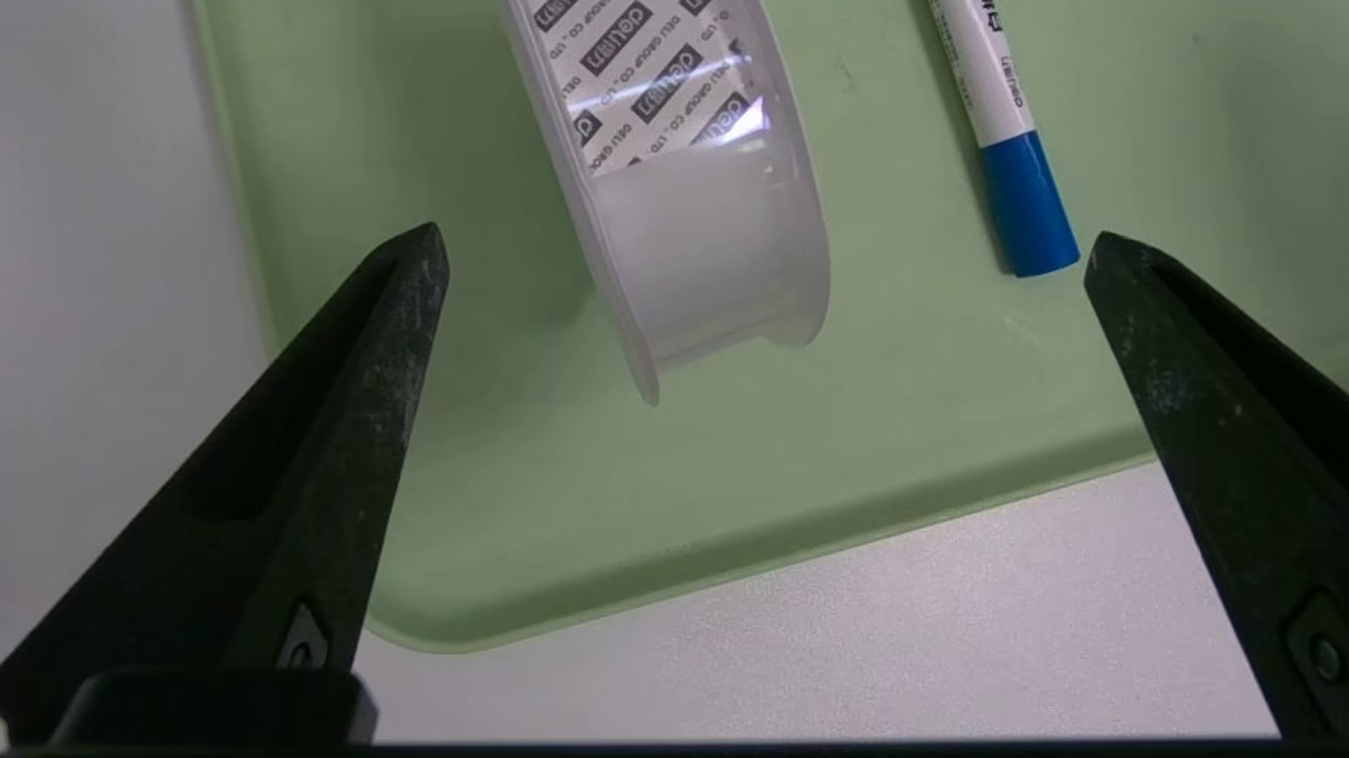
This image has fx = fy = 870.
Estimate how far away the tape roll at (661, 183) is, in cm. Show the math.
True size ≈ 3.9 cm
Edge pixels: (549, 149), (785, 68)
Size in pixels = √((785 − 549)² + (149 − 68)²) = 250 px
Distance = focal length × true size / size in pixels = 870 × 3.9 / 250 = 13.6 cm
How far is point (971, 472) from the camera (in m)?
0.245
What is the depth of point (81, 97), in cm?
21.3
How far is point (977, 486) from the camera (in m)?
0.244
